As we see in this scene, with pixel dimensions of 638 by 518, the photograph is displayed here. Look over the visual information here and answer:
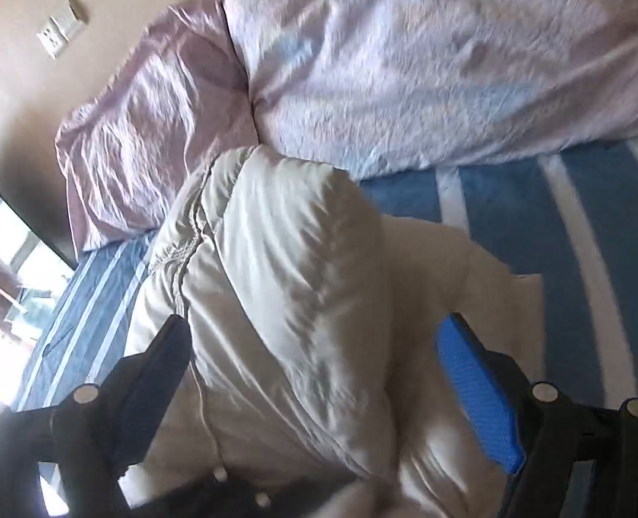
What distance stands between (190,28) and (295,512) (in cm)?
59.1

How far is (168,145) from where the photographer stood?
0.527 meters

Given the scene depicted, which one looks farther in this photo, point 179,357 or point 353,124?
point 353,124

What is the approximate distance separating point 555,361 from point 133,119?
669 mm

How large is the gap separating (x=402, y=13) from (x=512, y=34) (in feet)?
0.392

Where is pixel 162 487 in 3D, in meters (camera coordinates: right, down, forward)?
(-0.081, 0.123, 0.152)

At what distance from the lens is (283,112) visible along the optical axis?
1.530ft

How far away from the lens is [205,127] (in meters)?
0.502

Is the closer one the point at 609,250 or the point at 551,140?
the point at 609,250

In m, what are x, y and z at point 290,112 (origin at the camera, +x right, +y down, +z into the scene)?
(-0.037, -0.193, 0.456)

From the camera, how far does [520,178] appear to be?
1.199 ft

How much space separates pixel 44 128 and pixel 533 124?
1.173 meters

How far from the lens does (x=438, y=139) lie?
1.251 feet

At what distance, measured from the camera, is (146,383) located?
0.264ft

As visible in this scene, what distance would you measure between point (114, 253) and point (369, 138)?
60.1cm

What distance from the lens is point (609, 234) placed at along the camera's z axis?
0.879 feet

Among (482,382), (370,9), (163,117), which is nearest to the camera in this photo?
(482,382)

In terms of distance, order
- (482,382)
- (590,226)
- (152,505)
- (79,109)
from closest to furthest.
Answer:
(482,382)
(152,505)
(590,226)
(79,109)

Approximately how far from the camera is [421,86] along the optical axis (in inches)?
13.49

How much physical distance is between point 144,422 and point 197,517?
117mm

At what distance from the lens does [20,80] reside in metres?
0.664

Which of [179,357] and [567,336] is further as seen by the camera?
[567,336]

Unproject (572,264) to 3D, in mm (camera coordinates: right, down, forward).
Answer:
(230, 10, 274)
